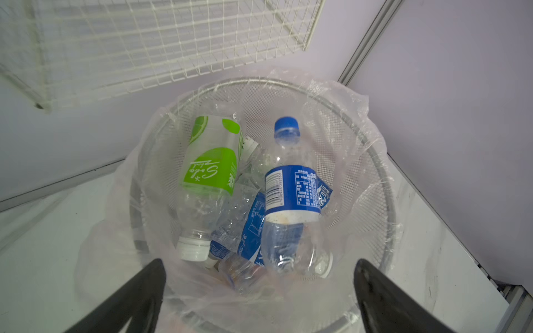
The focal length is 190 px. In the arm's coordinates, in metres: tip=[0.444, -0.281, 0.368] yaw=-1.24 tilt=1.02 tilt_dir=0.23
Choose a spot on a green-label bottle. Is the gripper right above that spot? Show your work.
Green-label bottle: pixel (212, 169)
Going straight down, the gripper lands at: (233, 283)
Gap right in the picture ≈ -0.037 m
Gap up in the picture ≈ 0.088 m
Picture right, in the arm's axes = (cos(yaw), sin(yaw)) = (cos(-1.24), sin(-1.24)) = (0.325, -0.946)
Picture up, in the arm's axes = (-sin(yaw), cos(yaw)) = (0.946, 0.325)
Move = gap right · picture right + gap up · picture up = -0.037 · (0.325, -0.946) + 0.088 · (0.946, 0.325) = (0.071, 0.064) m
Goal = tip + move = (0.444, -0.281) + (0.071, 0.064) = (0.515, -0.217) m
Length of the move = √(0.071² + 0.064²) = 0.096 m
Lined up (within 0.02 m)? 0.096 ≥ 0.02, so no
